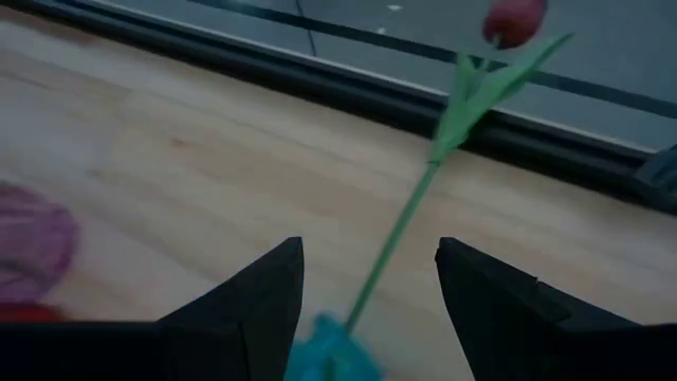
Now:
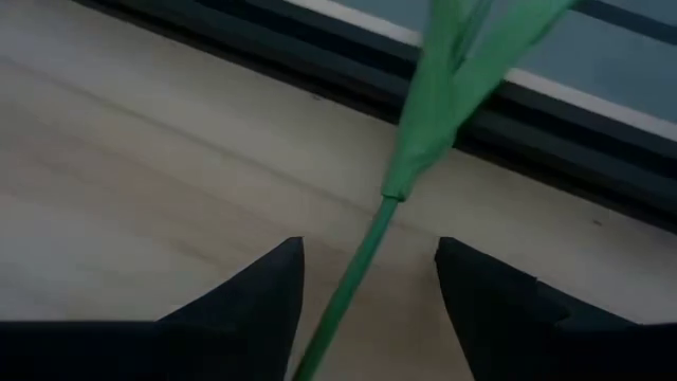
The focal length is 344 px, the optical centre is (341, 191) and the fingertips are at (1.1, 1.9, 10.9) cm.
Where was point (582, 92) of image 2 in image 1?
[550, 121]
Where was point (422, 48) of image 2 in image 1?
[449, 95]
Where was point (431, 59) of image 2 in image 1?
[452, 99]
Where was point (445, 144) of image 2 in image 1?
[463, 135]
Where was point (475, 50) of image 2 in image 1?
[477, 94]
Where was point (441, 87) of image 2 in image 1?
[459, 108]
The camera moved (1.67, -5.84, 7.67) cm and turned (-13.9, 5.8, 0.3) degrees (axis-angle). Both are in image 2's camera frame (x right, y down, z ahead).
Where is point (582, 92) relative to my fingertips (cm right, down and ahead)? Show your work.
Match in image 1: (550, 121)
Lens distortion: small
With the camera's turn undone = (550, 121) rotated by (13.9, -5.8, -0.3) degrees = (519, 33)
Disparity in x = 519 - 582 = -63 px
Pixels from centre = 519 - 341 = 178 px
Depth = (focal length * move right - pixels from centre * move ahead) / disparity = (344 * 1.67 - 178 * 7.67) / (-63) = (574.48 - 1365.26) / (-63) = -790.78 / (-63) = 12.6 cm
Right of the camera = (x - centre x) * depth / focal length = (582 - 341) * 12.6 / 344 = 8.8 cm
Down from the camera = (y - centre y) * depth / focal length = (92 - 191) * 12.6 / 344 = -3.6 cm
Offset = (right, down, depth) - fingertips = (8.8, -3.6, 12.6) - (1.1, 1.9, 10.9) = (7.7, -5.5, 1.7) cm
Is that point where the fingertips would close? no
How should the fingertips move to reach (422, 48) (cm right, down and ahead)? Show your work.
Match in image 1: (449, 95)
Lens distortion: small
With the camera's turn undone = (449, 95) rotated by (13.9, -5.8, -0.3) degrees = (420, 0)
Disparity in y = 0 - 48 = -48 px
Pixels from centre = 0 - 191 = -191 px
Depth = (focal length * move down - pixels from centre * move ahead) / disparity = (344 * (-5.84) - (-191) * 7.67) / (-48) = (-2008.96 - (-1464.97)) / (-48) = -543.99 / (-48) = 11.3 cm
Right of the camera = (x - centre x) * depth / focal length = (422 - 341) * 11.3 / 344 = 2.7 cm
Down from the camera = (y - centre y) * depth / focal length = (48 - 191) * 11.3 / 344 = -4.7 cm
Offset = (right, down, depth) - fingertips = (2.7, -4.7, 11.3) - (1.1, 1.9, 10.9) = (1.6, -6.6, 0.4) cm
Is that point where the fingertips would close? no
